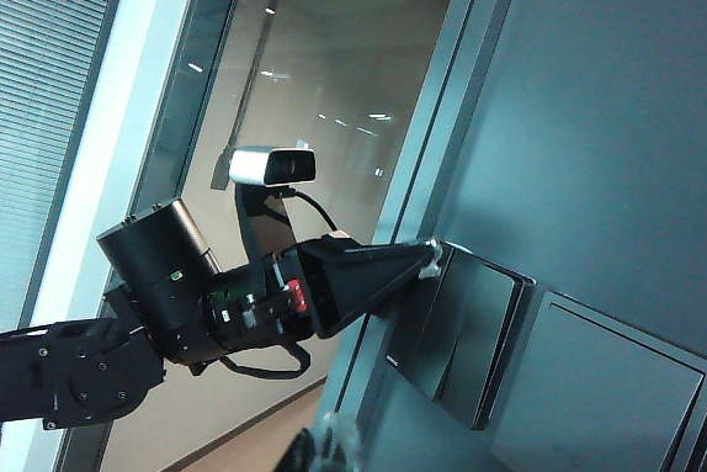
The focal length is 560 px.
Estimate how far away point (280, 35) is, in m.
1.635
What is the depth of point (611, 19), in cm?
28.4
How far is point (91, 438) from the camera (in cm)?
131.1
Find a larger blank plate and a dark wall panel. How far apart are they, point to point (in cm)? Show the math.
Larger blank plate: at (604, 402), depth: about 23.4 cm
Dark wall panel: at (623, 126), depth: about 26.6 cm
Offset across the image: about 12.2 cm
Depth offset = 26.6 - 23.4 = 3.2 cm
Distance = sqrt(offset across the image^2 + depth offset^2) = sqrt(12.2^2 + 3.2^2) = 12.6 cm
